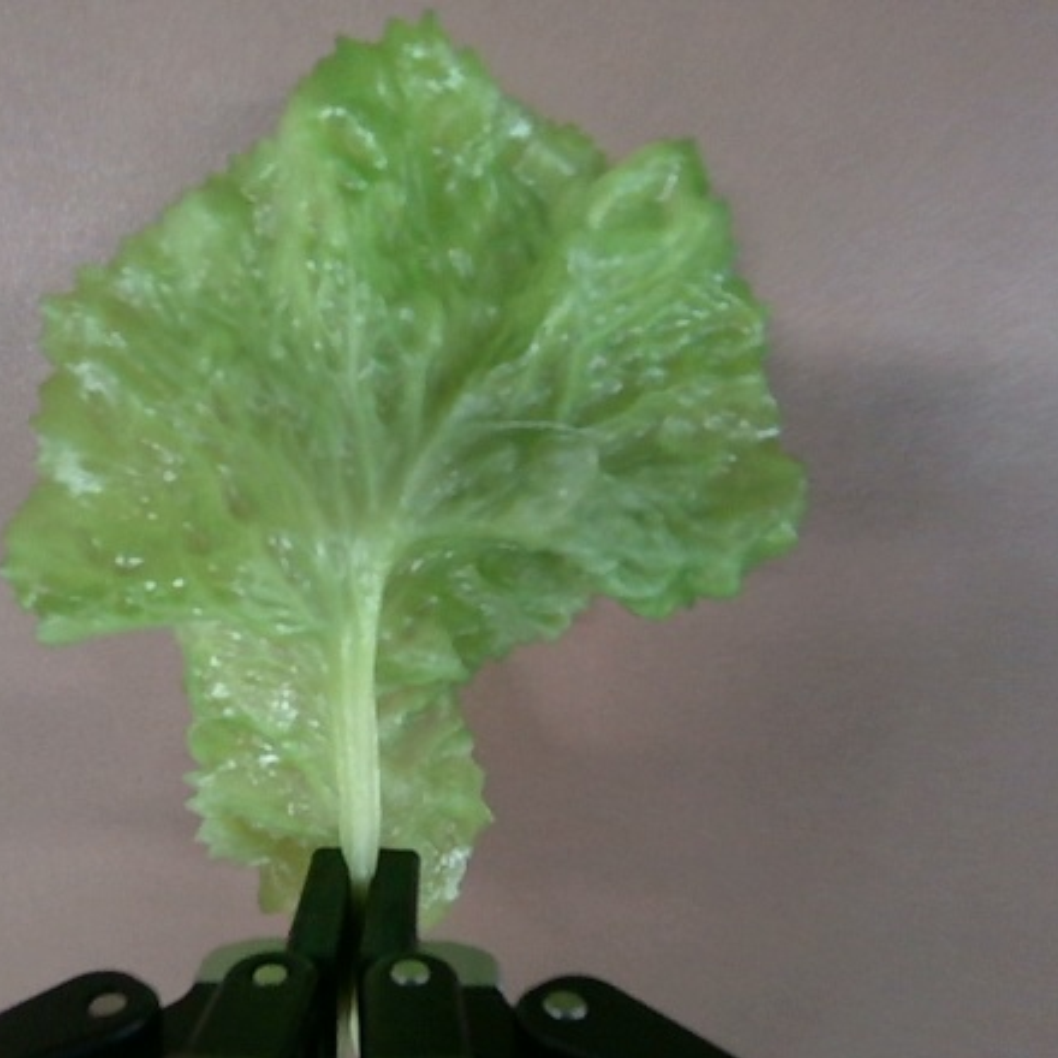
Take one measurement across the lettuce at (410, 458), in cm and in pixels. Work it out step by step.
Real size ≈ 11.1 cm
Opposite edges: (186, 657), (709, 195)
Size in pixels = √((709 - 186)² + (657 - 195)²) = 698 px
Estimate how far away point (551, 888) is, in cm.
21.5
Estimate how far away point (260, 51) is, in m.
0.174
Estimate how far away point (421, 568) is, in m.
0.152
